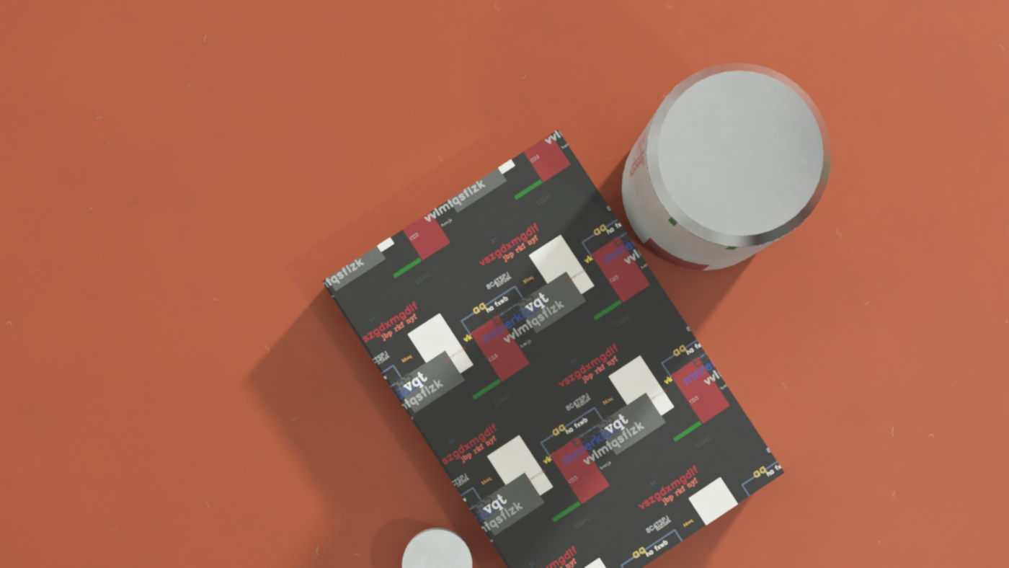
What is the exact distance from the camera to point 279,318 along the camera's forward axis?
843 mm

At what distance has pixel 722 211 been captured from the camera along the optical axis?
0.743m

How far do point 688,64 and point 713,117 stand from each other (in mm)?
118

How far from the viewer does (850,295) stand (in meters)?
0.853

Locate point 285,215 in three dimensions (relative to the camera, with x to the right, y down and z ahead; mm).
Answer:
(-99, -31, 847)

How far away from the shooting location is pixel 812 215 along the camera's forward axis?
2.807 ft

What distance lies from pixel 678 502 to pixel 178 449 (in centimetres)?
22.3

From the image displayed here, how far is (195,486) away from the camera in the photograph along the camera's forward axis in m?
0.836

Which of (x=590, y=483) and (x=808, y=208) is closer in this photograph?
(x=808, y=208)

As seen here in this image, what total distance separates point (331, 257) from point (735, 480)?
0.672 feet

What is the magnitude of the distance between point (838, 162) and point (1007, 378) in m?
0.124

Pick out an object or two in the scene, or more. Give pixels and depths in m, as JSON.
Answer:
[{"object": "can", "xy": [726, 166], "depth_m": 0.745}]

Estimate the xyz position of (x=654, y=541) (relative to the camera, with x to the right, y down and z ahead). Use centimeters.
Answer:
(6.5, 11.2, 81.6)

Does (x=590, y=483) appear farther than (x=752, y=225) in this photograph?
Yes

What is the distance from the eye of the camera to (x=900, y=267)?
85.5 centimetres

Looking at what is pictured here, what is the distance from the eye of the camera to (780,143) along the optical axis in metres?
0.746

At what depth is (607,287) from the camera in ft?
2.705
